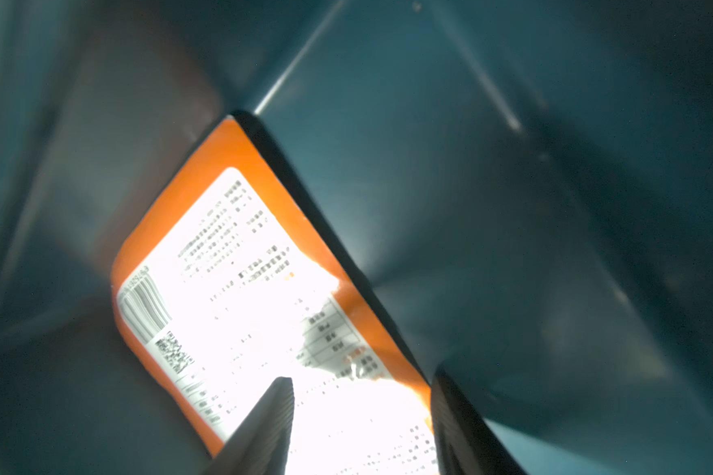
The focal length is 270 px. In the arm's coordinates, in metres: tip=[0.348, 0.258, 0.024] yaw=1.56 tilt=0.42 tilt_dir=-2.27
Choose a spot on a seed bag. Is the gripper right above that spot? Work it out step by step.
Seed bag: pixel (238, 269)
Where the gripper would land: (368, 376)
Gap right in the picture ≈ -0.049 m
Gap up in the picture ≈ 0.035 m
Picture right, in the arm's axes = (cos(yaw), sin(yaw)) = (cos(1.56), sin(1.56)) = (0.011, 1.000)
Picture up, in the arm's axes = (-sin(yaw), cos(yaw)) = (-1.000, 0.011)
Move = gap right · picture right + gap up · picture up = -0.049 · (0.011, 1.000) + 0.035 · (-1.000, 0.011) = (-0.036, -0.049) m
Target = tip + move = (0.348, 0.258) + (-0.036, -0.049) = (0.312, 0.209) m
Length of the move = √((-0.036)² + (-0.049)²) = 0.061 m
Lined up (within 0.02 m)? 0.061 ≥ 0.02, so no
